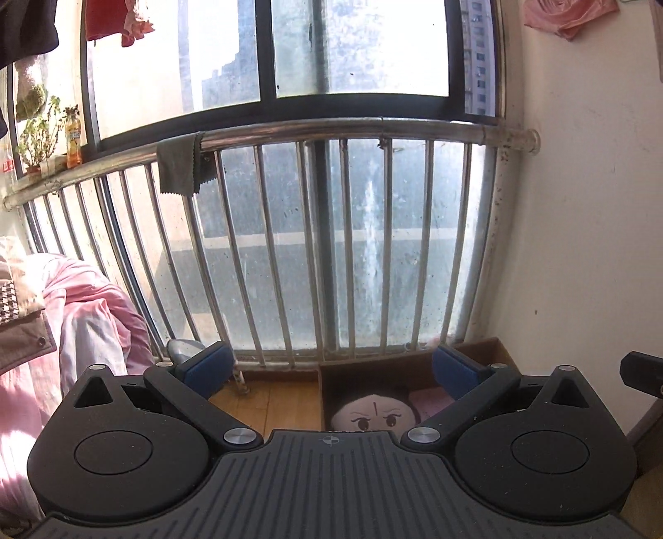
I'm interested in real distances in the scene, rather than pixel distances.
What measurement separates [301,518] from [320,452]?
0.018m

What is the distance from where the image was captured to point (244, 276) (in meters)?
1.030

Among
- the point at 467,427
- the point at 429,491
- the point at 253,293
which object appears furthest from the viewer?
the point at 253,293

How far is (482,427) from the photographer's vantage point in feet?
0.197

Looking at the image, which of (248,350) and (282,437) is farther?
(248,350)

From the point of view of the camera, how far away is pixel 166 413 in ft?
0.241

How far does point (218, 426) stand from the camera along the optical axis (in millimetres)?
64

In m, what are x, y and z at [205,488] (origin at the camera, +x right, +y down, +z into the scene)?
(-0.024, 0.038, 0.043)

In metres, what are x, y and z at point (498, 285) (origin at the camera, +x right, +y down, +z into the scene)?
(0.568, 0.029, 0.984)

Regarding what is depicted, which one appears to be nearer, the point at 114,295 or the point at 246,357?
the point at 114,295

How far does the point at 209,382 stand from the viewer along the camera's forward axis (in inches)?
4.38

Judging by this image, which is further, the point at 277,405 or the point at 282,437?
the point at 277,405

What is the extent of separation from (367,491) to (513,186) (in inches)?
38.60

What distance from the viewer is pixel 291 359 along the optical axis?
44.72 inches

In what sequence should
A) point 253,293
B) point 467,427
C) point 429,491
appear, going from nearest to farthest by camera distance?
1. point 429,491
2. point 467,427
3. point 253,293

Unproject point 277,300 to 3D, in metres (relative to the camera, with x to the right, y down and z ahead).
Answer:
(-0.202, 0.079, 1.047)

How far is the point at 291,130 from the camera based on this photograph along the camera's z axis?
0.715m

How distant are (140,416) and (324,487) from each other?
1.90 inches

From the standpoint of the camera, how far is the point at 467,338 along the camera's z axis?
43.57 inches

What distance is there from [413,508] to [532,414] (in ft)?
0.136

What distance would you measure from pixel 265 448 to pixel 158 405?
1.88 inches

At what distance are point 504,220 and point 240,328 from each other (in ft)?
3.299

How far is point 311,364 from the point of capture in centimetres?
115.7
